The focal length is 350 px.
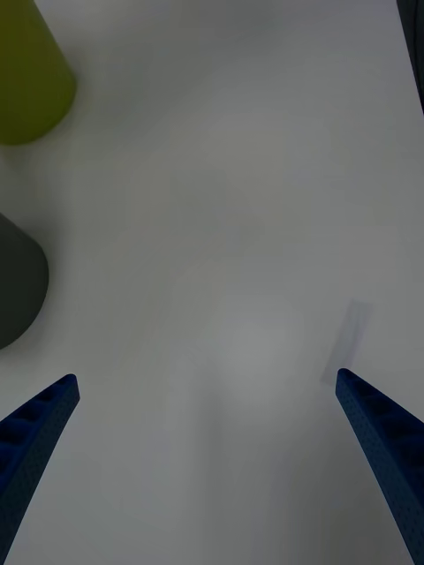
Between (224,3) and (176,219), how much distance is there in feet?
1.110

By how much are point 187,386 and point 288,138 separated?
0.986 ft

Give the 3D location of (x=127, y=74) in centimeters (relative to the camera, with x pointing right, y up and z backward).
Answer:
(-11.7, 29.6, -48.6)

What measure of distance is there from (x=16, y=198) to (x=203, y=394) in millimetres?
361

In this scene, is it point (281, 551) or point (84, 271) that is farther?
point (84, 271)

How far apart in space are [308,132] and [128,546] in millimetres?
458

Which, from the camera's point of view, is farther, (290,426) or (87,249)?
(87,249)

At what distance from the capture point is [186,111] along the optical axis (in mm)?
445

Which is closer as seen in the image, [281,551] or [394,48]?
[281,551]

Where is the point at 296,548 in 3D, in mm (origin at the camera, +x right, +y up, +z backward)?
(69, -213, -276)

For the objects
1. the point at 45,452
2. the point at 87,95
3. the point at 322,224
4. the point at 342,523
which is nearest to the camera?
the point at 45,452

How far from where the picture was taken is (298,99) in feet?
1.368

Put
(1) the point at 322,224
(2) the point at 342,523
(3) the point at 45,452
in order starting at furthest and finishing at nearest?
(1) the point at 322,224 → (2) the point at 342,523 → (3) the point at 45,452

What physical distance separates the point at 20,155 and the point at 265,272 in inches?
15.19

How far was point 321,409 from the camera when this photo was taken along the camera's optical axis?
12.12 inches

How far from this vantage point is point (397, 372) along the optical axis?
0.303 metres

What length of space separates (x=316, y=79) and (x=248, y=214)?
0.199m

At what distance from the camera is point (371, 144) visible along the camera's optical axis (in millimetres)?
381

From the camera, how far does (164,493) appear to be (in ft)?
1.023

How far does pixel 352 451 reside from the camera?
29.0cm

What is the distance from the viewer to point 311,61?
430 mm

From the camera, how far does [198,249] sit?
15.08 inches

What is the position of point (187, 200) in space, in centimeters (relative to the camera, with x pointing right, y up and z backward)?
(-2.7, 9.7, -40.5)
